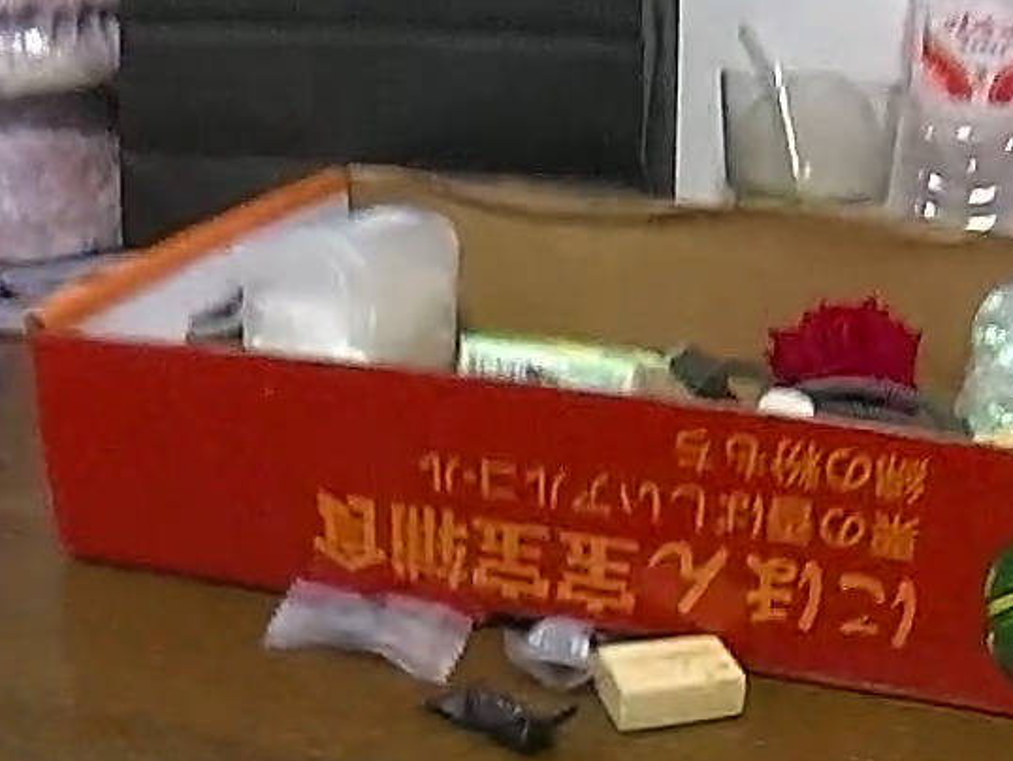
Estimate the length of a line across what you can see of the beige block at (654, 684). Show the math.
True size ≈ 3.5 cm
Edges: (596, 691), (744, 674)
Apparent size = √((744 − 596)² + (691 − 674)²) = 149 px
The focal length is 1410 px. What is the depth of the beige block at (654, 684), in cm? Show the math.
Depth = focal length × true size / apparent size = 1410 × 3.5 / 149 = 33.1 cm
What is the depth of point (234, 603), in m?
0.381
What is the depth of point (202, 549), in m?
0.389
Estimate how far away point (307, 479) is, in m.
0.363
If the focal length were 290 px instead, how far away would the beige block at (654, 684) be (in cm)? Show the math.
Depth = focal length × true size / apparent size = 290 × 3.5 / 149 = 6.8 cm
